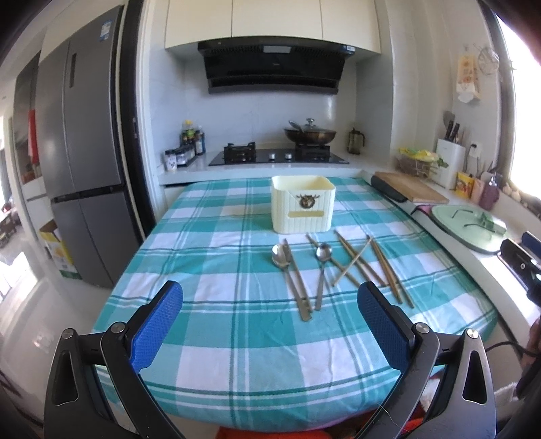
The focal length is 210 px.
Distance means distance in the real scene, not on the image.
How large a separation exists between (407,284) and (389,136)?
0.957 metres

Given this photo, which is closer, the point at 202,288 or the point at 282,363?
the point at 282,363

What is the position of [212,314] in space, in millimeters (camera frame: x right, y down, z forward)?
(-96, 156, 327)

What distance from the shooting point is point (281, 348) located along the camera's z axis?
0.888 feet

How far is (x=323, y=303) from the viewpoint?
34.6cm

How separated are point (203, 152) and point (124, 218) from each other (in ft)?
2.305

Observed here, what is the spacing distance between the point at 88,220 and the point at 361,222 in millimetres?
1422

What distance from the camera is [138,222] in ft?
3.117

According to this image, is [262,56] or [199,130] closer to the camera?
[262,56]

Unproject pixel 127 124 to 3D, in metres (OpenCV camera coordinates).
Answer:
(-0.629, -0.443, 0.703)

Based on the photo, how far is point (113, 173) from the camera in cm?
81.6

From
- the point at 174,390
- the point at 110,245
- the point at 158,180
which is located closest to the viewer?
the point at 174,390

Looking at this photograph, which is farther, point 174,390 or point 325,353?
point 325,353

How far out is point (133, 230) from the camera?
96.9 cm

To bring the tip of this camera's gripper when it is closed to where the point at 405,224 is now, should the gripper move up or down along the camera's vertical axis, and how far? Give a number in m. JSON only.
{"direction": "up", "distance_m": 0.033}

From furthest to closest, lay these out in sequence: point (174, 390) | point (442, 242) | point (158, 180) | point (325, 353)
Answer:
1. point (158, 180)
2. point (442, 242)
3. point (325, 353)
4. point (174, 390)

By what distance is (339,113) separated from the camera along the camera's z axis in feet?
4.344

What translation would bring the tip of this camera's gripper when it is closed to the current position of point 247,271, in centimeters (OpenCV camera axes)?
(-4.3, 6.5, 29.9)

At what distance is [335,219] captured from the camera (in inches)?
24.56

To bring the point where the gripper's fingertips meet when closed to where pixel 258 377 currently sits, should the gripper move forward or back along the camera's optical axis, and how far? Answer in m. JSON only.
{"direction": "forward", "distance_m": 0.096}

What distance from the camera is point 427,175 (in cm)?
85.5

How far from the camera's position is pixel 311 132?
102.2cm

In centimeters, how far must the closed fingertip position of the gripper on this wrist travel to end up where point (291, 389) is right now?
20.0

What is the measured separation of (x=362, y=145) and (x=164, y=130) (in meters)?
1.271

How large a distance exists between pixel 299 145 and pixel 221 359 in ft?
3.829

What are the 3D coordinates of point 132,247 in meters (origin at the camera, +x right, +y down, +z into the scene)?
(-0.790, 0.138, 1.021)

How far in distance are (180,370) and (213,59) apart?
4.586 ft
